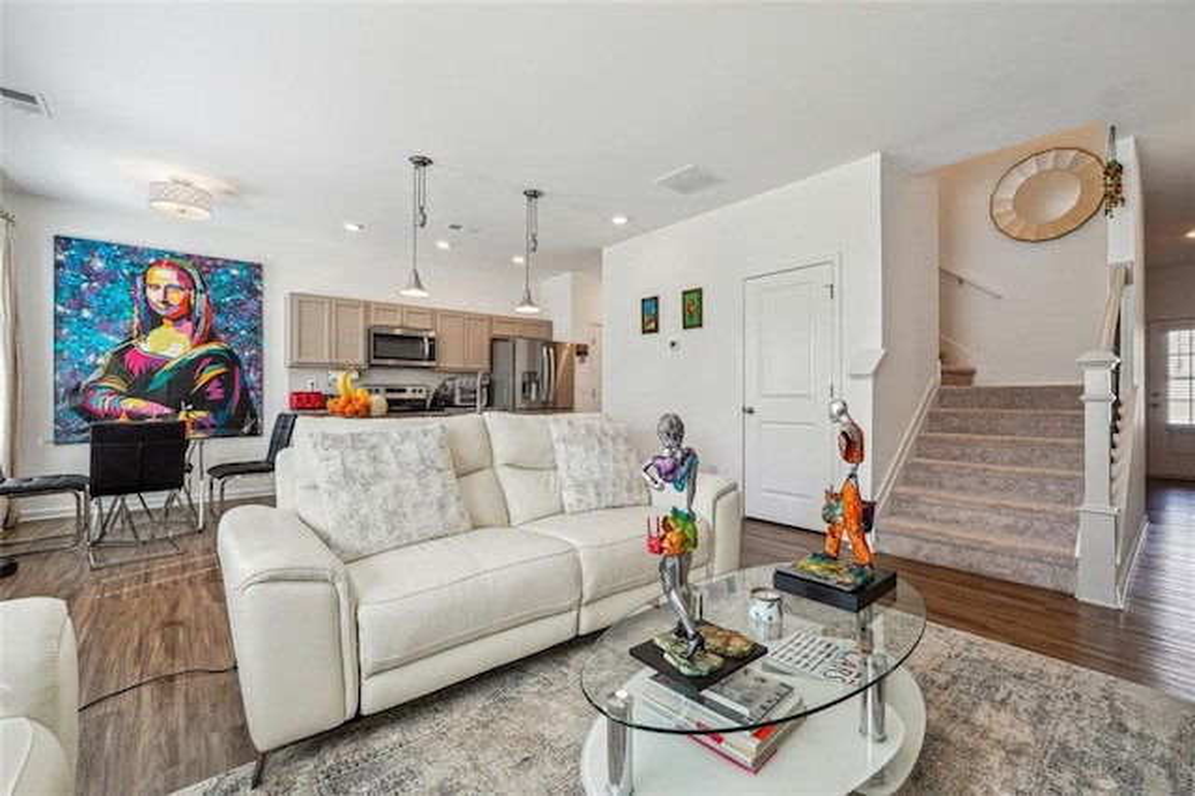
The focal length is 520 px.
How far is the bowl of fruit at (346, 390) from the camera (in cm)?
310.2
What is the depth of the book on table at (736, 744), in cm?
117.1
